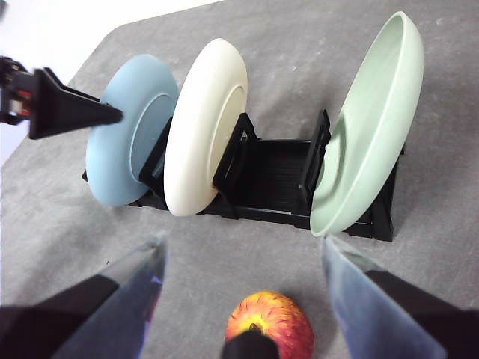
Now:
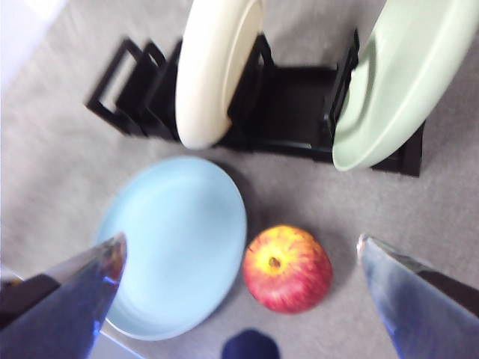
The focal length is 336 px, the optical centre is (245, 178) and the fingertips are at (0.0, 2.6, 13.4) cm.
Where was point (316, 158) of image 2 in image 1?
[297, 223]
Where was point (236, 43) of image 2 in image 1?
[218, 124]
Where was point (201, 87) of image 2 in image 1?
[186, 162]
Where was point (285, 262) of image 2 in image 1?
[264, 328]
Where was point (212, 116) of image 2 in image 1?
[197, 186]
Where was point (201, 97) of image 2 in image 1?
[186, 171]
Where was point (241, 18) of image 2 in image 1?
[222, 103]
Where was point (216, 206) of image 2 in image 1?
[204, 273]
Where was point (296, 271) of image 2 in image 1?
[274, 337]
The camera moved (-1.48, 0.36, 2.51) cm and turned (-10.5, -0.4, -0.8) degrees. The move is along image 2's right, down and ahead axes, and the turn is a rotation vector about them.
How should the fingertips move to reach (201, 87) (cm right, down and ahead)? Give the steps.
In image 1: (186, 162)
Lens distortion: small
With the camera's turn undone = (186, 162) rotated by (10.5, 0.4, 0.8) degrees = (188, 98)
Disparity in x = 188 - 201 = -13 px
Pixels from centre = 188 - 245 = -57 px
Depth = (focal length * move right - pixels from centre * move ahead) / disparity = (336 * (-1.48) - (-57) * 2.51) / (-13) = (-497.28 - (-143.07)) / (-13) = -354.21 / (-13) = 27.2 cm
Right of the camera = (x - centre x) * depth / focal length = (201 - 245) * 27.2 / 336 = -3.6 cm
Down from the camera = (y - centre y) * depth / focal length = (87 - 178) * 27.2 / 336 = -7.4 cm
From the fingertips = (right, down, depth) - fingertips = (-3.6, -7.4, 27.2) - (0.0, 2.6, 13.4) = (-3.6, -10.0, 13.8) cm
Would the fingertips close on that exact spot? no
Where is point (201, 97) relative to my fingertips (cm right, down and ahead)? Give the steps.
In image 1: (186, 171)
Lens distortion: small
With the camera's turn undone = (186, 171) rotated by (10.5, 0.4, 0.8) degrees = (188, 108)
Disparity in x = 188 - 201 = -13 px
Pixels from centre = 188 - 245 = -57 px
Depth = (focal length * move right - pixels from centre * move ahead) / disparity = (336 * (-1.48) - (-57) * 2.51) / (-13) = (-497.28 - (-143.07)) / (-13) = -354.21 / (-13) = 27.2 cm
Right of the camera = (x - centre x) * depth / focal length = (201 - 245) * 27.2 / 336 = -3.6 cm
Down from the camera = (y - centre y) * depth / focal length = (97 - 178) * 27.2 / 336 = -6.6 cm
From the fingertips = (right, down, depth) - fingertips = (-3.6, -6.6, 27.2) - (0.0, 2.6, 13.4) = (-3.6, -9.2, 13.8) cm
Would the fingertips close on that exact spot? no
